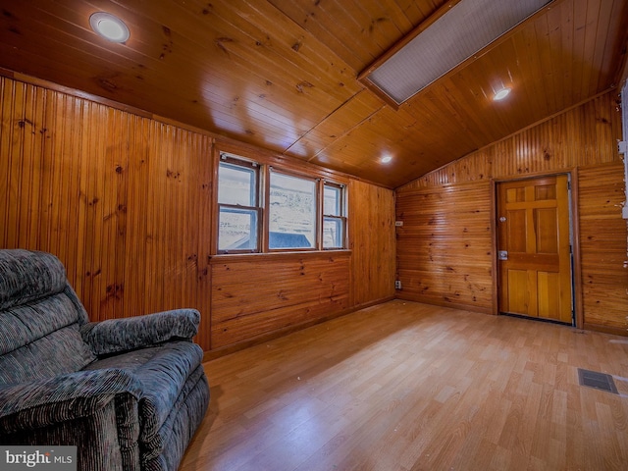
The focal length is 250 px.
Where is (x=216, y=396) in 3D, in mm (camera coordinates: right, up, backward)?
(-705, -1165, -1840)

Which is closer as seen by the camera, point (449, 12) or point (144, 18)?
point (144, 18)

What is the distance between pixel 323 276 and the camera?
358cm

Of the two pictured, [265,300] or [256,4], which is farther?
[265,300]

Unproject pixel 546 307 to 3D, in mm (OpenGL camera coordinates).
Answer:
(3270, -1016, -3592)

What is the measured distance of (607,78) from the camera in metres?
2.93

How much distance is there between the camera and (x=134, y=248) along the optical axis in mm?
2047

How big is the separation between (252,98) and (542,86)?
3.22m

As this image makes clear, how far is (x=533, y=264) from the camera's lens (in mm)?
3678

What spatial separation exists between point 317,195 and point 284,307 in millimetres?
1597

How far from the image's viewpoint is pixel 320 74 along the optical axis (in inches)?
83.7

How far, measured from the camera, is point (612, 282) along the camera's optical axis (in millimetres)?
3102

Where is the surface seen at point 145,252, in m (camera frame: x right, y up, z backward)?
(-1.38, -0.14, -2.10)

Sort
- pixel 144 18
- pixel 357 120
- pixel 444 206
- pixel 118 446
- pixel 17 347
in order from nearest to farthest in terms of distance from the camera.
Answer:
1. pixel 118 446
2. pixel 17 347
3. pixel 144 18
4. pixel 357 120
5. pixel 444 206

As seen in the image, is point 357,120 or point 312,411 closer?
point 312,411

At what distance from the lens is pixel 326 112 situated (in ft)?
8.45

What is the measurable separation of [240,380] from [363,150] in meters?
2.98

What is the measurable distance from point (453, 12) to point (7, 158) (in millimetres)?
3133

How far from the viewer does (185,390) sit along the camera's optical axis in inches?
55.1

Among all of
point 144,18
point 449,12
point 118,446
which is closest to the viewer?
point 118,446

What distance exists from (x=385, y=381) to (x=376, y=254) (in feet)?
8.78

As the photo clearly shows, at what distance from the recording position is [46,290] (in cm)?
139

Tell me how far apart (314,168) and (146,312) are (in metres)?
2.52
